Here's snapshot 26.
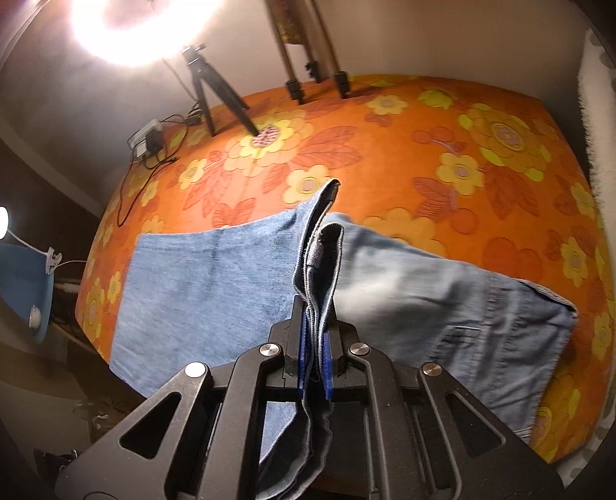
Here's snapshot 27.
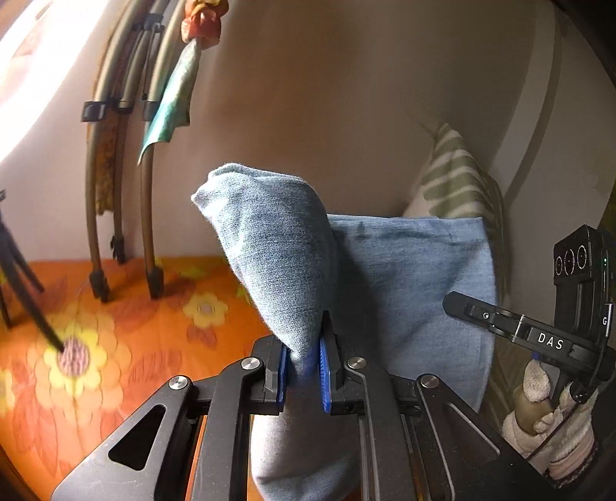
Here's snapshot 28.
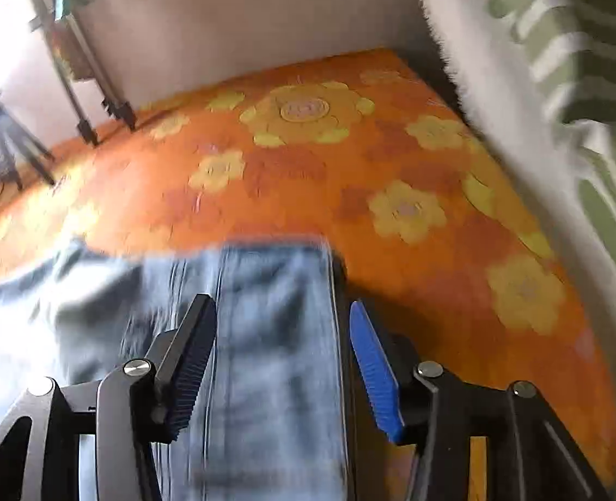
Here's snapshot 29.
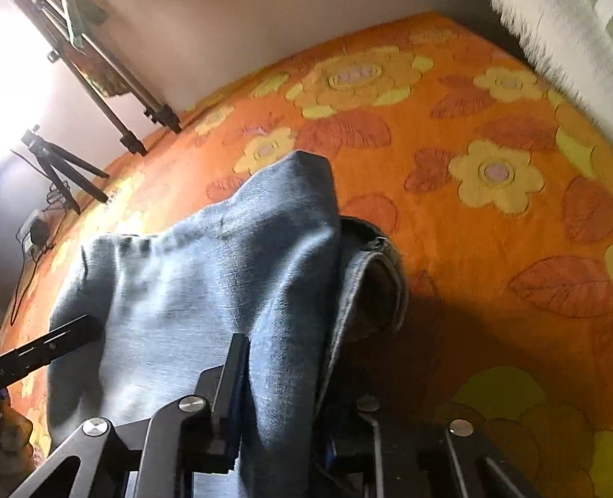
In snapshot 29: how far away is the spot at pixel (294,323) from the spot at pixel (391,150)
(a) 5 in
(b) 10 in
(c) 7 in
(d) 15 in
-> (c) 7 in
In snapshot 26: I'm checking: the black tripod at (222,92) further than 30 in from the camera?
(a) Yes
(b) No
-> (b) No
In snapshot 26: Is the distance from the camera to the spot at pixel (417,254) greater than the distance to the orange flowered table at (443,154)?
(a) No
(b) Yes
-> (a) No
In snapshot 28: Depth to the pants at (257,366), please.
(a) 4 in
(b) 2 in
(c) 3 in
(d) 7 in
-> (d) 7 in
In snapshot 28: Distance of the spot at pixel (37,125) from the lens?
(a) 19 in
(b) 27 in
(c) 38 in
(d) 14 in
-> (a) 19 in
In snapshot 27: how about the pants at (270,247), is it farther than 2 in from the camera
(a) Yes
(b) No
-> (a) Yes
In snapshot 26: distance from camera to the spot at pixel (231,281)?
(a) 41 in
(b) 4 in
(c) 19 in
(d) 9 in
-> (d) 9 in
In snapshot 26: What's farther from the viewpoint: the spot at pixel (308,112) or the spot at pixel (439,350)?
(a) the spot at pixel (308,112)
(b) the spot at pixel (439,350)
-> (a) the spot at pixel (308,112)
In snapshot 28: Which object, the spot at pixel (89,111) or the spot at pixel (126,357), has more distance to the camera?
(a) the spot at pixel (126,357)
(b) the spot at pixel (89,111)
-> (b) the spot at pixel (89,111)
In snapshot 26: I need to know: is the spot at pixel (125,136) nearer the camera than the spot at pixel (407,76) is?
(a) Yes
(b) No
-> (b) No
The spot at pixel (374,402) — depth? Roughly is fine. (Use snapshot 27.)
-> 2 in
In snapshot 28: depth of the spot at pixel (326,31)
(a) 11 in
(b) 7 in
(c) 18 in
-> (c) 18 in
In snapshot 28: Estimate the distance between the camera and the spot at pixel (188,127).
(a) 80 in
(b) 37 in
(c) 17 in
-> (c) 17 in
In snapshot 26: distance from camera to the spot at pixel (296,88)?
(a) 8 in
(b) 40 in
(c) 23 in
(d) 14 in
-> (d) 14 in
